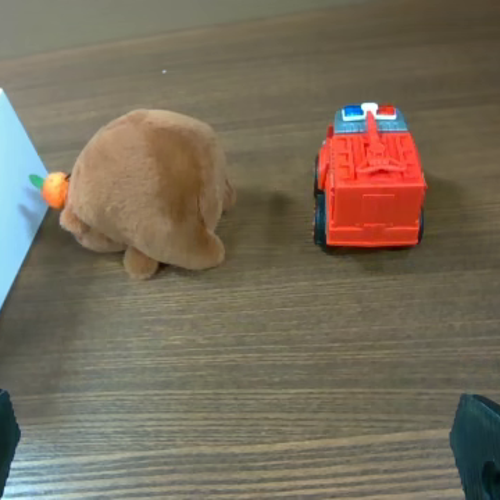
Numbering them 1 and 2 from the left in this photo, which gets number 1, the brown plush or the truck?
the brown plush
Which would a vertical shutter slit moving right-to-left across the frame expose first, the truck or the brown plush?
the truck
